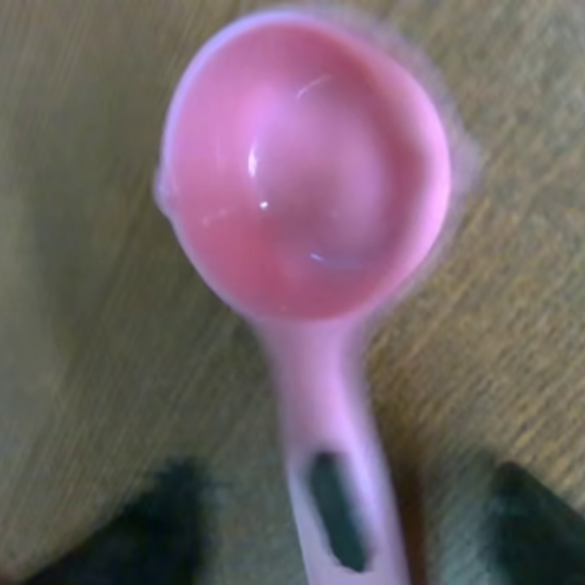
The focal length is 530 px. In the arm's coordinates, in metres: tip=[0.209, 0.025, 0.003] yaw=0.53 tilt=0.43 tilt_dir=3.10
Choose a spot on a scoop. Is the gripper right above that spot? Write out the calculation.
Scoop: pixel (306, 171)
Where the gripper would land: (380, 451)
Error right in the picture: about -0.014 m
Error up in the picture: about 0.056 m
Picture right, in the arm's axes = (cos(yaw), sin(yaw)) = (cos(0.53), sin(0.53)) = (0.863, 0.506)
Picture up, in the arm's axes = (-sin(yaw), cos(yaw)) = (-0.506, 0.863)
Move = error right * picture right + error up * picture up = -0.014 * (0.863, 0.506) + 0.056 * (-0.506, 0.863) = (-0.040, 0.041) m
Target = tip + move = (0.209, 0.025) + (-0.040, 0.041) = (0.169, 0.066) m
Length of the move = sqrt((-0.040)^2 + 0.041^2) = 0.057 m
Lined up (within 0.02 m)? 0.057 >= 0.02, so no
